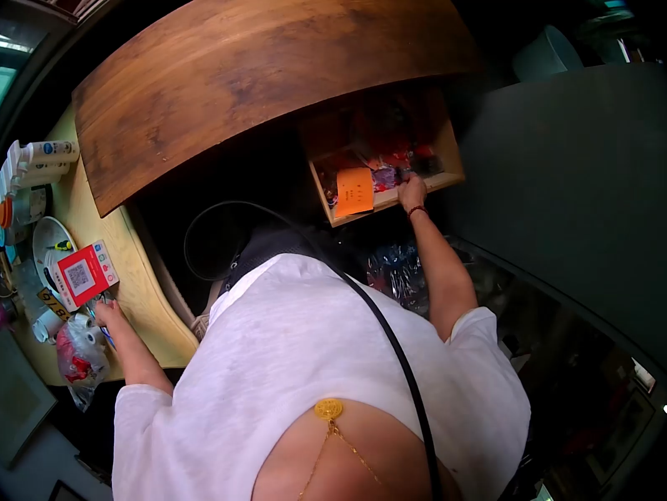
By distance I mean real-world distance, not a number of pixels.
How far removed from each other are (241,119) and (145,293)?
0.501 metres

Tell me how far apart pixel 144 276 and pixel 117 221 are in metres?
0.157

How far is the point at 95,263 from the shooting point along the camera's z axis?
1.445ft

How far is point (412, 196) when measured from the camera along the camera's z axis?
53.0cm

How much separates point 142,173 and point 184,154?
0.316ft

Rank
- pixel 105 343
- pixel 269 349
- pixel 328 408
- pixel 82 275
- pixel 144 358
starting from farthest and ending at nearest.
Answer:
pixel 105 343, pixel 82 275, pixel 144 358, pixel 269 349, pixel 328 408

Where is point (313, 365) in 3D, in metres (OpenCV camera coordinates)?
(-0.014, 0.087, 0.180)

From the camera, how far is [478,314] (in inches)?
10.65

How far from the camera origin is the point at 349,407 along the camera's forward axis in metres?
0.168

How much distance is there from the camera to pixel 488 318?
26.5 centimetres

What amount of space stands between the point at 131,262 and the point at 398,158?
2.567 feet

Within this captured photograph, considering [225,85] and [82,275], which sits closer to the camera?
[225,85]

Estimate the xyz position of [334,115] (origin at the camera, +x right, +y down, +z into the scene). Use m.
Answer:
(0.009, -0.378, 0.653)

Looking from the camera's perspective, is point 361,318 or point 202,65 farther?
point 202,65

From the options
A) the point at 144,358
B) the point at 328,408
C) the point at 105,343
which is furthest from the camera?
the point at 105,343

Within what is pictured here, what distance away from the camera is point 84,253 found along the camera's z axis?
1.366 ft

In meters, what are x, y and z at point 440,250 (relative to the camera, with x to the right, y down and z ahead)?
(0.186, 0.000, 0.418)

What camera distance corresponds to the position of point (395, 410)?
0.167 metres

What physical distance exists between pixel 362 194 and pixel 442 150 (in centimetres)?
29.9

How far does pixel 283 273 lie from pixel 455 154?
58.6 centimetres

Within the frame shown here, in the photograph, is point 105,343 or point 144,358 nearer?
point 144,358

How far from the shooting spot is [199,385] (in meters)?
0.161

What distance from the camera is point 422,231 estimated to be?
47.0 centimetres
